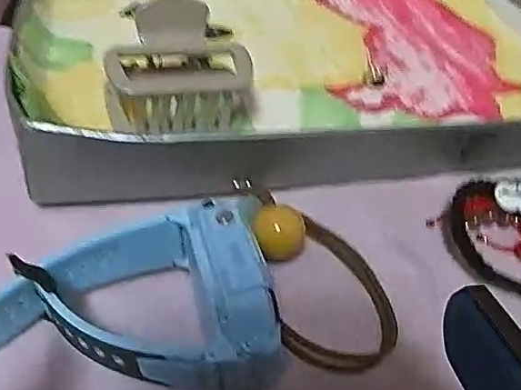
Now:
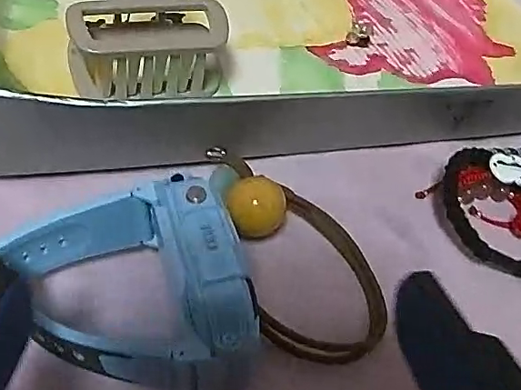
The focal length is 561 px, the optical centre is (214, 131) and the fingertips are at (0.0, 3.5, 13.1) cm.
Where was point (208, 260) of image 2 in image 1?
[236, 273]
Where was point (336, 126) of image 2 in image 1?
[352, 160]
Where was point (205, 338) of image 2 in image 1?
[233, 343]
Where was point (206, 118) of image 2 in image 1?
[233, 153]
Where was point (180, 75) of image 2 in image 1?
[208, 114]
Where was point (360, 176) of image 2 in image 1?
[373, 206]
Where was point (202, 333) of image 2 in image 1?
[230, 338]
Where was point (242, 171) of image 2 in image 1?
[265, 200]
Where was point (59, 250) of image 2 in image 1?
[98, 268]
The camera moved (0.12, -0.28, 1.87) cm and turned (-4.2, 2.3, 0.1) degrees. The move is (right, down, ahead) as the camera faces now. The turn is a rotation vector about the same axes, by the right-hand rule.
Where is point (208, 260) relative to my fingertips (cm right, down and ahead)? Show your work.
Match in image 1: (236, 273)
Lens distortion: small
With the camera's turn undone = (236, 273) rotated by (4.2, -2.3, -0.1) degrees = (213, 230)
Disparity in y = 230 - 260 = -30 px
Pixels from centre = 230 - 131 = 99 px
Depth = (focal length * move down - pixels from centre * move ahead) / disparity = (561 * (-0.28) - 99 * 1.87) / (-30) = (-157.08 - 185.13) / (-30) = -342.21 / (-30) = 11.4 cm
Right of the camera = (x - centre x) * depth / focal length = (208 - 214) * 11.4 / 561 = -0.1 cm
Down from the camera = (y - centre y) * depth / focal length = (260 - 131) * 11.4 / 561 = 2.6 cm
From the fingertips = (right, down, depth) - fingertips = (-0.1, 2.6, 11.4) - (0.0, 3.5, 13.1) = (-0.1, -0.9, -1.7) cm
Would closing now pinch that exact spot? maybe
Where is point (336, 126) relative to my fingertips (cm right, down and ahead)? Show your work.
Match in image 1: (352, 160)
Lens distortion: small
With the camera's turn undone = (352, 160) rotated by (4.2, -2.3, -0.1) degrees = (328, 119)
Disparity in x = 328 - 336 = -8 px, too small to triangulate
Estimated depth: about 19.6 cm
Right of the camera = (x - centre x) * depth / focal length = (336 - 214) * 19.6 / 561 = 4.3 cm
Down from the camera = (y - centre y) * depth / focal length = (126 - 131) * 19.6 / 561 = -0.2 cm
From the fingertips = (right, down, depth) - fingertips = (4.3, -0.2, 19.6) - (0.0, 3.5, 13.1) = (4.3, -3.7, 6.5) cm
Would closing now pinch that exact spot? no
